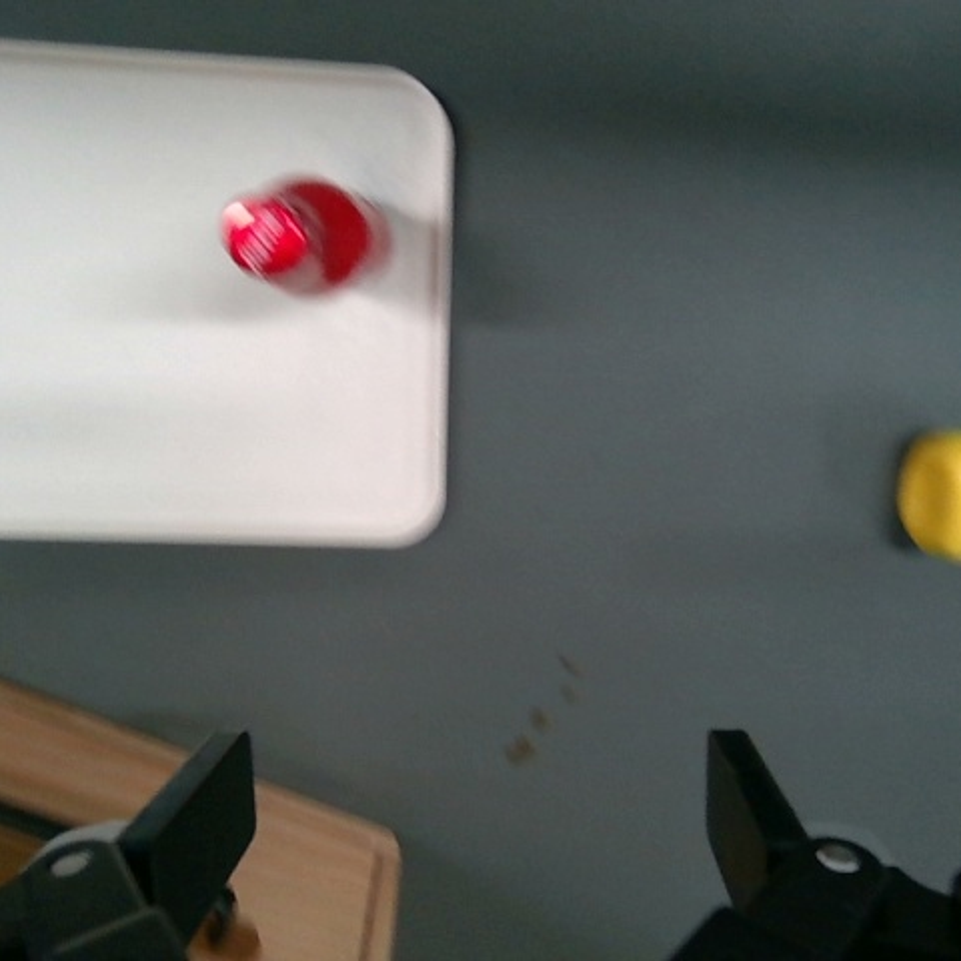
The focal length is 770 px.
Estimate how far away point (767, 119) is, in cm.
43.6
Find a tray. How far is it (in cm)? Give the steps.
Pixel: (111, 421)
Edge pixels: (153, 541), (163, 54)
Size in the image = √((163 - 153)² + (541 - 54)²) = 487 px
Physical size ≈ 27.5 cm
Depth = focal length · physical size / size in the image = 770 · 27.5 / 487 = 43.5 cm
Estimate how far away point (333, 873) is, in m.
0.491
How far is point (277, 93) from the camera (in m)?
0.409
